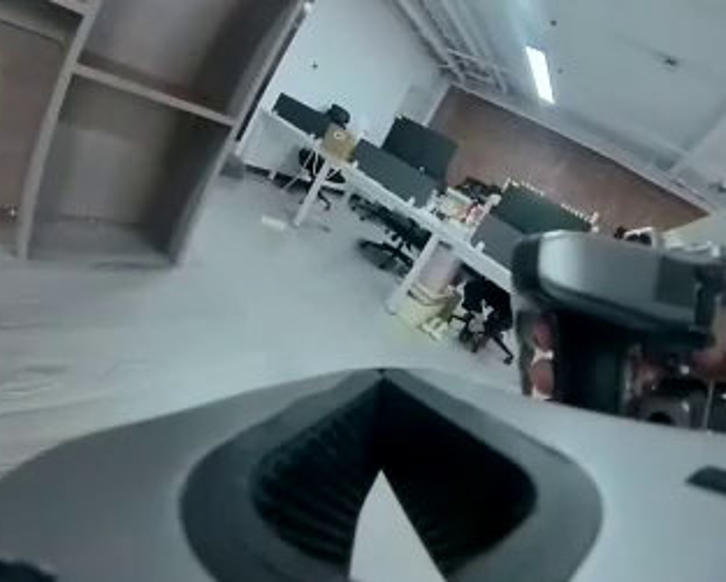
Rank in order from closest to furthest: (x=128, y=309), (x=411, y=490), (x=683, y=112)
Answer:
(x=411, y=490) → (x=128, y=309) → (x=683, y=112)

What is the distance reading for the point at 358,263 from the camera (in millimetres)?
3139

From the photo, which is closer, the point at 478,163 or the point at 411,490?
the point at 411,490

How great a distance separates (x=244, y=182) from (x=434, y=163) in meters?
2.094

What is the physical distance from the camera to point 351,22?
3.123m

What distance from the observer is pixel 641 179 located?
11.680 feet

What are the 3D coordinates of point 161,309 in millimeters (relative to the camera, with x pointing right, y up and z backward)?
(-285, -36, -464)

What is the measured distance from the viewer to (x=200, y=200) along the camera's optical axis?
0.525 m

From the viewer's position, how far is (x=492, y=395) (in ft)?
0.306

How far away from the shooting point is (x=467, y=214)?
7.638ft

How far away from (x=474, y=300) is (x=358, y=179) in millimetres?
1323

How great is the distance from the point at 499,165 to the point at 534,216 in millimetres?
2991

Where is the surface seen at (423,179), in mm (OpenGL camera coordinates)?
(436, 789, -2361)

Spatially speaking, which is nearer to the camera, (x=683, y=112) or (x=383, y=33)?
(x=683, y=112)

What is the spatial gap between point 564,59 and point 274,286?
3.474 metres

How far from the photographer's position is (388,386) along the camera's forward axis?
10.8 centimetres

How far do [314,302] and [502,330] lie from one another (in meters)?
1.494

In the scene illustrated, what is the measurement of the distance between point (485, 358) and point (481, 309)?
38.6 centimetres

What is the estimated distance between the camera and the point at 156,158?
528 millimetres

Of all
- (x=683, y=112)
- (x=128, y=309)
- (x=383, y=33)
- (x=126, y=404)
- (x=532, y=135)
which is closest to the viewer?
(x=126, y=404)

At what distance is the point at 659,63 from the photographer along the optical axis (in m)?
1.839

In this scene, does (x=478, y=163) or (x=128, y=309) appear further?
(x=478, y=163)

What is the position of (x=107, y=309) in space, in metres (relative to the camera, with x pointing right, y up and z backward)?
(-0.331, -0.039, -0.405)
